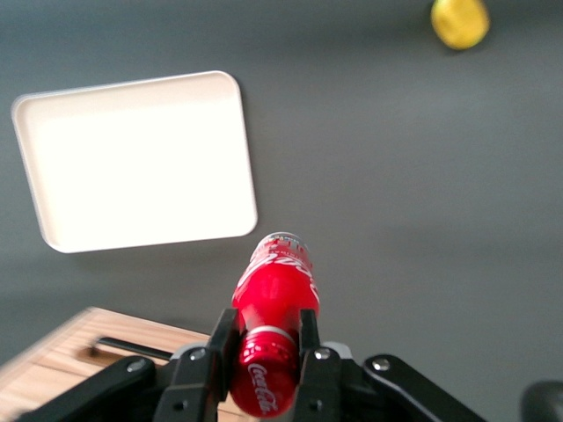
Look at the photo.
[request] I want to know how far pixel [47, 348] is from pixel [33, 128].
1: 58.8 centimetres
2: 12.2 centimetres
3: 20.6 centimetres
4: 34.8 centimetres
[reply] 4
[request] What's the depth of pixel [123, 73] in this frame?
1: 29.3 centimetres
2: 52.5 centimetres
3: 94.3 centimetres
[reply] 2
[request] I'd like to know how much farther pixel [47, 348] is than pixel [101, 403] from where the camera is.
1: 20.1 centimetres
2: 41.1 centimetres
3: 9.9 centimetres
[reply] 2
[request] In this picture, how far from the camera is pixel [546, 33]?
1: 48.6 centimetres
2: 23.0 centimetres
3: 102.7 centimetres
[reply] 1
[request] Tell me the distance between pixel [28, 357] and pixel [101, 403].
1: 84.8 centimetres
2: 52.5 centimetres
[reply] 2
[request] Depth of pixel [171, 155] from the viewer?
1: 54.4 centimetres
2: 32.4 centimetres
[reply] 1
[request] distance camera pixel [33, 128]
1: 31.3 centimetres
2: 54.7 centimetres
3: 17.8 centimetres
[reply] 2
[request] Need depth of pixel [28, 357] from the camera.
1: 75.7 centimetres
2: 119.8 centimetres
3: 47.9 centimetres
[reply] 3
